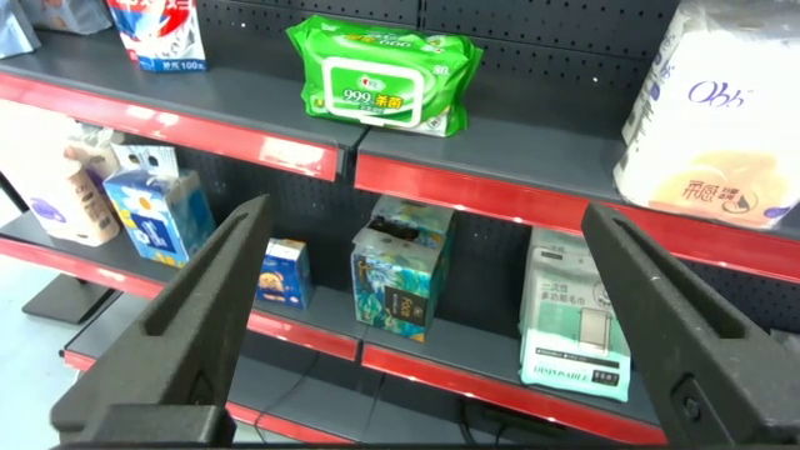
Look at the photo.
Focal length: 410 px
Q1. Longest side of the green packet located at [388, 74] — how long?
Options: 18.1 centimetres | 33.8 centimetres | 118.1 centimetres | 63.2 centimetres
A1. 18.1 centimetres

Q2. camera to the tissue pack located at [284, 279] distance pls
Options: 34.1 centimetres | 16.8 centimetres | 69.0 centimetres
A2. 69.0 centimetres

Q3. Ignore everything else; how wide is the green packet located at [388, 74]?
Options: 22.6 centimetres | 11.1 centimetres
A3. 11.1 centimetres

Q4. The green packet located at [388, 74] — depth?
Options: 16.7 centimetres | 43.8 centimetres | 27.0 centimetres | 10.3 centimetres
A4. 43.8 centimetres

